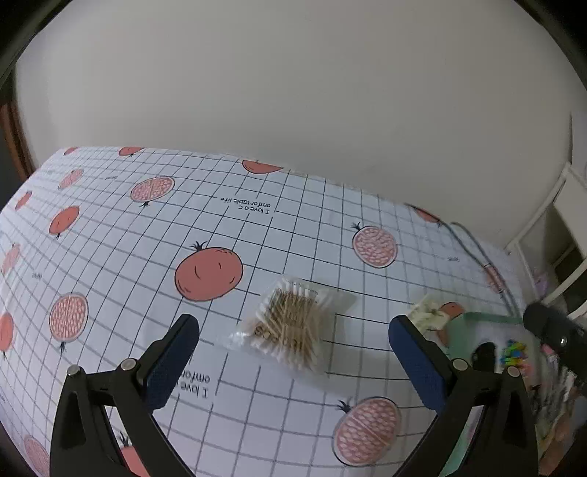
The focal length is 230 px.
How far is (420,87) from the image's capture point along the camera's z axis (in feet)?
0.79

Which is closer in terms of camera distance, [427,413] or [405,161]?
[427,413]

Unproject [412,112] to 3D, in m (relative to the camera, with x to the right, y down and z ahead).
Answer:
(0.198, -0.232, 0.280)

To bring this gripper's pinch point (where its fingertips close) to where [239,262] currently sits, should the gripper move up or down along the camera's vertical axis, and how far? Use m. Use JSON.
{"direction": "up", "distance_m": 0.024}

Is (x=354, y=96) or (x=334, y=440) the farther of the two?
(x=354, y=96)

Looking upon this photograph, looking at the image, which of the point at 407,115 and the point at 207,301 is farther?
the point at 407,115

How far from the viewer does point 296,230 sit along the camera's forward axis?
0.27m

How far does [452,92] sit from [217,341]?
47.1cm

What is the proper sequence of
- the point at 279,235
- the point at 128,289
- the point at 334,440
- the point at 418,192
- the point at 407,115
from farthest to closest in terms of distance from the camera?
the point at 418,192 > the point at 407,115 > the point at 279,235 > the point at 128,289 > the point at 334,440

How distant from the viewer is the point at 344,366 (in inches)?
7.04

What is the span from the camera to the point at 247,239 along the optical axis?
24.7 centimetres

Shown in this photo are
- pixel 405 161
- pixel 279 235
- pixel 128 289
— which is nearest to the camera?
pixel 128 289

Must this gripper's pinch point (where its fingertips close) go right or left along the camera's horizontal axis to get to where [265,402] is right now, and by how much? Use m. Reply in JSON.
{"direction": "left", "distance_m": 0.022}

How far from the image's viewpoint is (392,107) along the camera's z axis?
28.5 cm

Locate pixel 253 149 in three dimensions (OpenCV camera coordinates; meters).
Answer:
(-0.073, -0.194, 0.389)

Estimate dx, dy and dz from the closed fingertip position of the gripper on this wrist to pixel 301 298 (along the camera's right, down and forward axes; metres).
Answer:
(0.007, 0.001, 0.044)

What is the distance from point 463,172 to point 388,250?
10.41 inches

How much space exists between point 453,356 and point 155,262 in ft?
1.12

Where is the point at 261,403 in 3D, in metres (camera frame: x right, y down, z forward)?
(-0.025, 0.120, 0.150)

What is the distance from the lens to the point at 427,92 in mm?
244

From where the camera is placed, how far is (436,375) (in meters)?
0.06

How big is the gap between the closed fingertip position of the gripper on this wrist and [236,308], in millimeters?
86

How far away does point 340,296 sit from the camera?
22.2 centimetres

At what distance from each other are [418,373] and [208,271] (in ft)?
0.66

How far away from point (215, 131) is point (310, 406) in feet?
1.45

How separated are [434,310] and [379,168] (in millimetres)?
291

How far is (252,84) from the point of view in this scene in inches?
11.61
